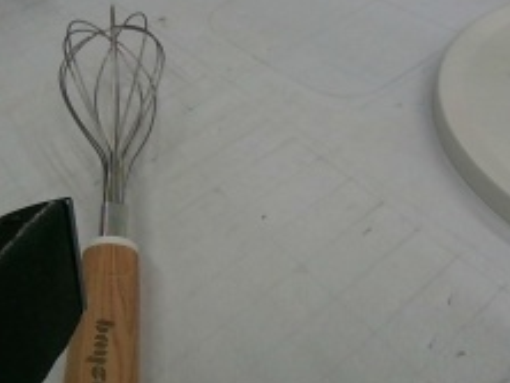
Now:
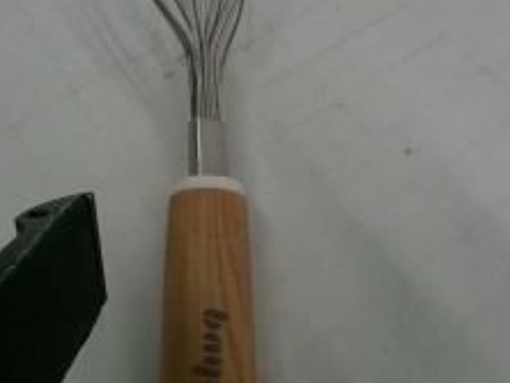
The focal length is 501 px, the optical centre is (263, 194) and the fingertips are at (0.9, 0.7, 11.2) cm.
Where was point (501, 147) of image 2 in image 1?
[330, 207]
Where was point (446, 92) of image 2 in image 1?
[293, 175]
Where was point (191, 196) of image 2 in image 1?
[95, 249]
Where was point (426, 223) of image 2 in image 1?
[273, 262]
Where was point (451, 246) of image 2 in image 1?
[290, 276]
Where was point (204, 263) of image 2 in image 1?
[100, 290]
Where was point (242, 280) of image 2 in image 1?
[128, 302]
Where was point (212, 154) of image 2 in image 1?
[114, 224]
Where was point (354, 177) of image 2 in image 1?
[224, 237]
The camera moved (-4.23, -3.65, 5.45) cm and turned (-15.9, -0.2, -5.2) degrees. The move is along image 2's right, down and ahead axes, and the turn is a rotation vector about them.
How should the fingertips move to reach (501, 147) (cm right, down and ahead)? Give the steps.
Same point in image 1: (330, 207)
Lens distortion: small
With the camera's turn undone = (330, 207) rotated by (15.9, 0.2, 5.2) degrees = (339, 72)
Disparity in x = 339 - 501 = -162 px
Pixels from centre = 339 - 263 = 76 px
Depth = (focal length × move right - pixels from centre × move ahead) / disparity = (501 × (-4.23) - 76 × 5.45) / (-162) = (-2119.23 - 414.2) / (-162) = -2533.43 / (-162) = 15.6 cm
Right of the camera = (x - centre x) × depth / focal length = (501 - 263) × 15.6 / 501 = 7.4 cm
Down from the camera = (y - centre y) × depth / focal length = (147 - 194) × 15.6 / 501 = -1.5 cm
From the fingertips = (right, down, depth) - fingertips = (7.4, -1.5, 15.6) - (0.9, 0.7, 11.2) = (6.5, -2.2, 4.4) cm
Would closing now pinch that exact spot? no
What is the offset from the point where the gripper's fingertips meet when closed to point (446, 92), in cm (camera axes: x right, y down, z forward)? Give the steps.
Same point in image 1: (293, 175)
Lens distortion: small
With the camera's turn undone = (293, 175) rotated by (15.9, 0.2, 5.2) degrees = (305, 34)
Disparity in x = 305 - 446 = -141 px
Pixels from centre = 305 - 263 = 42 px
Depth = (focal length × move right - pixels from centre × move ahead) / disparity = (501 × (-4.23) - 42 × 5.45) / (-141) = (-2119.23 - 228.9) / (-141) = -2348.13 / (-141) = 16.7 cm
Right of the camera = (x - centre x) × depth / focal length = (446 - 263) × 16.7 / 501 = 6.1 cm
Down from the camera = (y - centre y) × depth / focal length = (92 - 194) × 16.7 / 501 = -3.4 cm
From the fingertips = (right, down, depth) - fingertips = (6.1, -3.4, 16.7) - (0.9, 0.7, 11.2) = (5.2, -4.1, 5.5) cm
Would closing now pinch that exact spot? no
